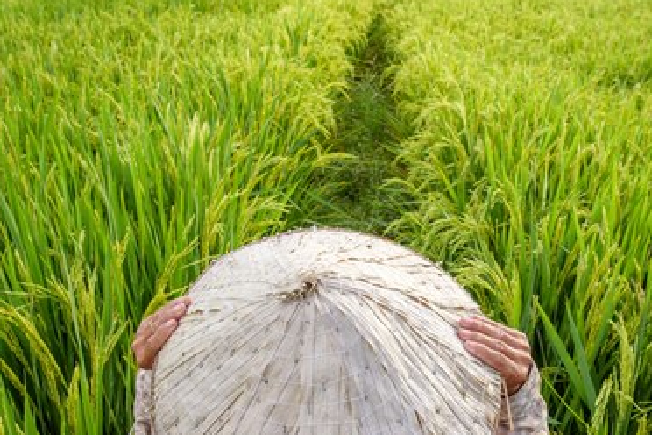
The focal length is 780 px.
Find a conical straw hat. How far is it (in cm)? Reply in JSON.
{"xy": [325, 392], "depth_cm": 91.1}
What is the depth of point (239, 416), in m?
0.926
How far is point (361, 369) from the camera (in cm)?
91.7
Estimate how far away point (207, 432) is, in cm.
93.9
